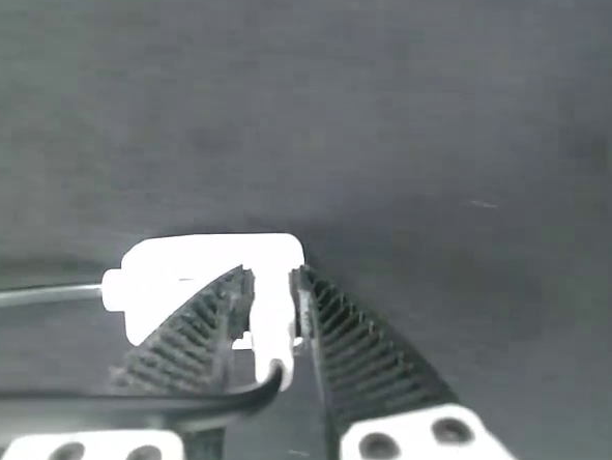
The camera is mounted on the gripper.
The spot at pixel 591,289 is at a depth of 5.8 in.
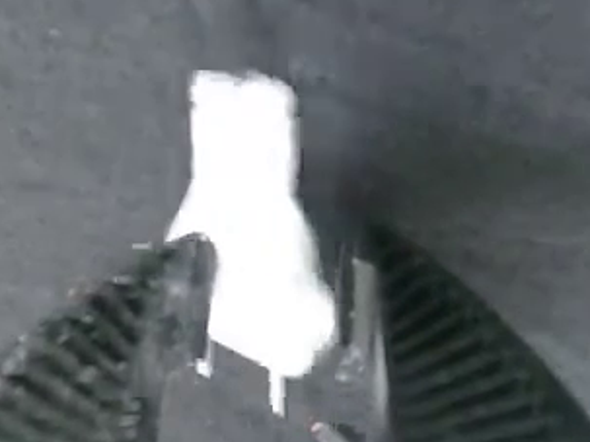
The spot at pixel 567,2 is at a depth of 3.6 in.
